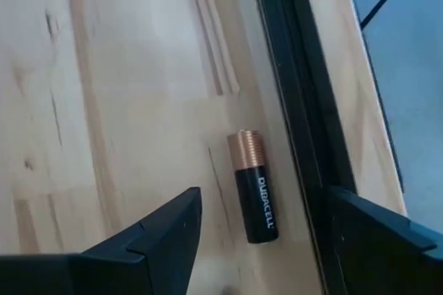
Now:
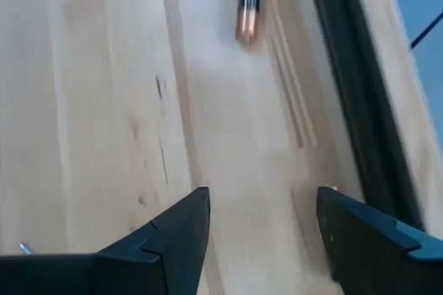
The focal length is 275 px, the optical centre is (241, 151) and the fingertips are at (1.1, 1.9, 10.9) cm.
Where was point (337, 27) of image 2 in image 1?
out of view
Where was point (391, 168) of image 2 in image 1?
[318, 111]
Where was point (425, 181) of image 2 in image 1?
[360, 131]
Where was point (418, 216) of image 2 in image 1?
[352, 177]
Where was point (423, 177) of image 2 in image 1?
[358, 128]
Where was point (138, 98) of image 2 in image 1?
[23, 37]
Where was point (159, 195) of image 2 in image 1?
[51, 158]
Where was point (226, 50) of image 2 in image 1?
out of view
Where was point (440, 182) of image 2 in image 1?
[377, 132]
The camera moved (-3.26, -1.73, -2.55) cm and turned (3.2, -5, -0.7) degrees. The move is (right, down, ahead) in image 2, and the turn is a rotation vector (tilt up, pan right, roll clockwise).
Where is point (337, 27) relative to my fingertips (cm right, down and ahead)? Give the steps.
Same point in image 1: out of view, so can't triangulate
Depth ~ 15.7 cm
Right of the camera = (x - centre x) * depth / focal length = (337 - 241) * 15.7 / 275 = 5.5 cm
Down from the camera = (y - centre y) * depth / focal length = (27 - 151) * 15.7 / 275 = -7.1 cm
Offset = (right, down, depth) - fingertips = (5.5, -7.1, 15.7) - (1.1, 1.9, 10.9) = (4.4, -9.0, 4.8) cm
Between the fingers? no
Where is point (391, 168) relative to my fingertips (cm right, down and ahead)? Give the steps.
Same point in image 1: (318, 111)
Lens distortion: small
Without the rotation = (318, 111) rotated by (-3.2, 5, 0.7) degrees = (344, 127)
Parallax in x = 344 - 391 = -47 px
Pixels from centre = 344 - 241 = 103 px
Depth = (focal length * move right - pixels from centre * move ahead) / parallax = (275 * (-3.26) - 103 * (-2.55)) / (-47) = (-896.5 - (-262.65)) / (-47) = -633.85 / (-47) = 13.5 cm
Right of the camera ~ 7.5 cm
Down from the camera ~ 0.9 cm
Offset = (right, down, depth) - fingertips = (7.5, 0.9, 13.5) - (1.1, 1.9, 10.9) = (6.4, -1.0, 2.6) cm
Between the fingers? no
